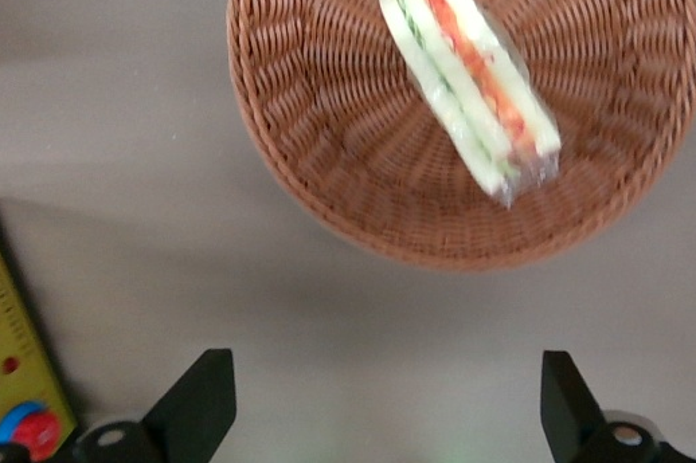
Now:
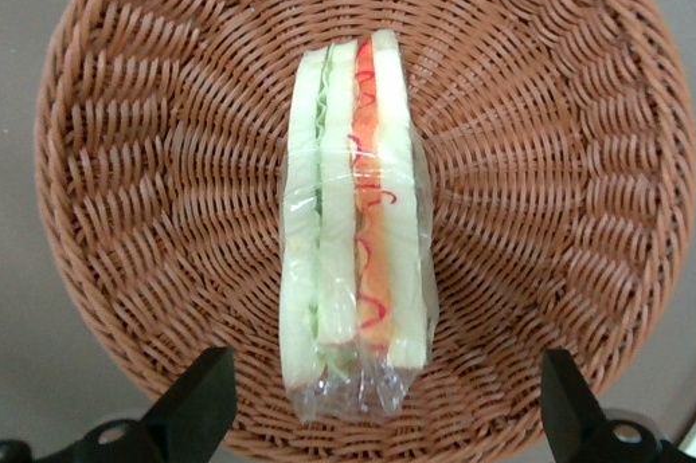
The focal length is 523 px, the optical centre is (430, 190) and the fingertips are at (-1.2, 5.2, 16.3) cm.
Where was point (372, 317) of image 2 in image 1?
[517, 133]
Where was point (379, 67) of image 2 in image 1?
out of view
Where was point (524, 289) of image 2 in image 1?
[608, 77]
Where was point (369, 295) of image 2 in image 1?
[509, 122]
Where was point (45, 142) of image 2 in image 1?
[247, 106]
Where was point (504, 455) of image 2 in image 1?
[643, 194]
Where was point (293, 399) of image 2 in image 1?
[496, 199]
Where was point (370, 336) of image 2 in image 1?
[521, 144]
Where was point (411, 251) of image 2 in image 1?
[521, 84]
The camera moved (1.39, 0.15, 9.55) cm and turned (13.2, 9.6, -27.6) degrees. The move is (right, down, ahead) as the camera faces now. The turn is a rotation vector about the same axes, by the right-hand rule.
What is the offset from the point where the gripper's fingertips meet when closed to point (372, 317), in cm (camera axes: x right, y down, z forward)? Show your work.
Match in image 1: (517, 133)
Lens distortion: small
Corrected for the turn = (517, 133) rotated by (-13.2, -9.6, 27.6) degrees = (420, 276)
Parallax in x = 420 - 372 = 48 px
Pixels from centre = 420 - 430 = -10 px
Depth = (focal length * move right - pixels from centre * move ahead) / parallax = (523 * 1.39 - (-10) * 9.55) / 48 = (726.97 - (-95.5)) / 48 = 822.47 / 48 = 17.1 cm
Right of the camera = (x - centre x) * depth / focal length = (372 - 430) * 17.1 / 523 = -1.9 cm
Down from the camera = (y - centre y) * depth / focal length = (317 - 190) * 17.1 / 523 = 4.2 cm
Offset = (right, down, depth) - fingertips = (-1.9, 4.2, 17.1) - (-1.2, 5.2, 16.3) = (-0.7, -1.0, 0.8) cm
Would the fingertips close on that exact spot? maybe
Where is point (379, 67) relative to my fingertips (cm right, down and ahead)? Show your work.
Match in image 1: out of view, so can't triangulate
Depth ≈ 22.4 cm
Right of the camera = (x - centre x) * depth / focal length = (379 - 430) * 22.4 / 523 = -2.2 cm
Down from the camera = (y - centre y) * depth / focal length = (67 - 190) * 22.4 / 523 = -5.3 cm
Offset = (right, down, depth) - fingertips = (-2.2, -5.3, 22.4) - (-1.2, 5.2, 16.3) = (-1.0, -10.5, 6.1) cm
Would the fingertips close on that exact spot? no
